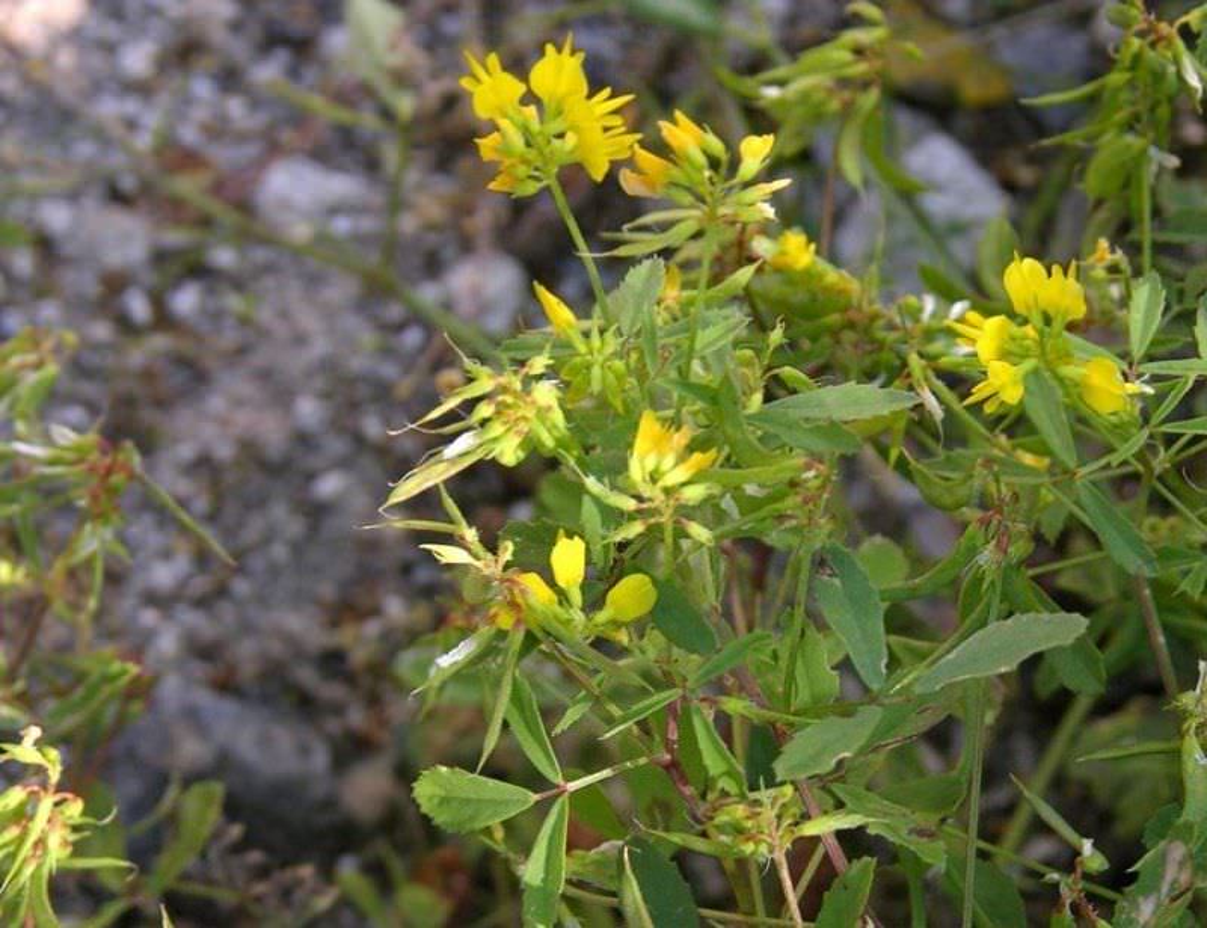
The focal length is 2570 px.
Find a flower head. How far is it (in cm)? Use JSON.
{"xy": [546, 121], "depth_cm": 31.5}
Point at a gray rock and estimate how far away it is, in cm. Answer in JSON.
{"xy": [237, 758], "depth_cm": 47.4}
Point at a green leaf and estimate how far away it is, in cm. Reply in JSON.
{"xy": [1002, 648], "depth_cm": 29.9}
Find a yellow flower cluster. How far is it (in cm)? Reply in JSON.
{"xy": [1038, 341], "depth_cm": 30.9}
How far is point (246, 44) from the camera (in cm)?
59.5
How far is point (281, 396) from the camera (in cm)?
54.2
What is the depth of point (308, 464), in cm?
53.2
